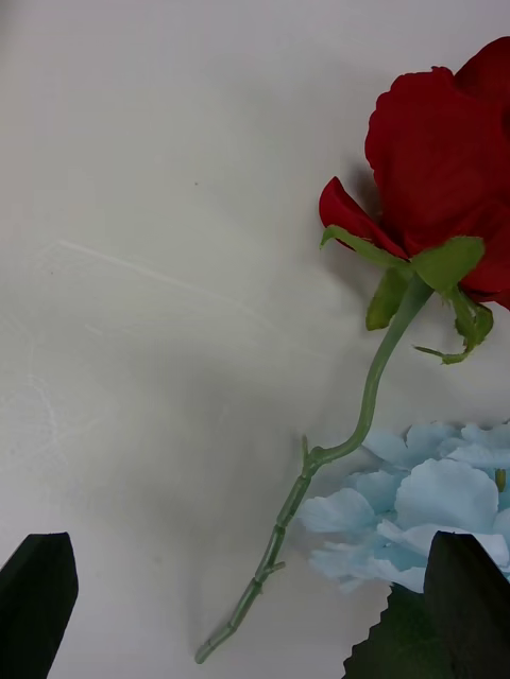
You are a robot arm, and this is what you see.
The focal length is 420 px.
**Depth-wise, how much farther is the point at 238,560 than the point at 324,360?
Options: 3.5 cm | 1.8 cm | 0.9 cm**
3.5 cm

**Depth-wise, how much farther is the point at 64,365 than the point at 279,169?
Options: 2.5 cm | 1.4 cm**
2.5 cm

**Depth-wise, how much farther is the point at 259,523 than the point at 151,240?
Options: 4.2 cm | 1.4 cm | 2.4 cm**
4.2 cm

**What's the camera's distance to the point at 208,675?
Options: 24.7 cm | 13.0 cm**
24.7 cm

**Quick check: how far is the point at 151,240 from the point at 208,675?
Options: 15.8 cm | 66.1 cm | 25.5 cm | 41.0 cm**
25.5 cm

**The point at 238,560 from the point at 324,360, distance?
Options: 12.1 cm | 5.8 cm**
12.1 cm

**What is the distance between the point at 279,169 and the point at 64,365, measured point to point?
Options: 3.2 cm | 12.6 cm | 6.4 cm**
12.6 cm

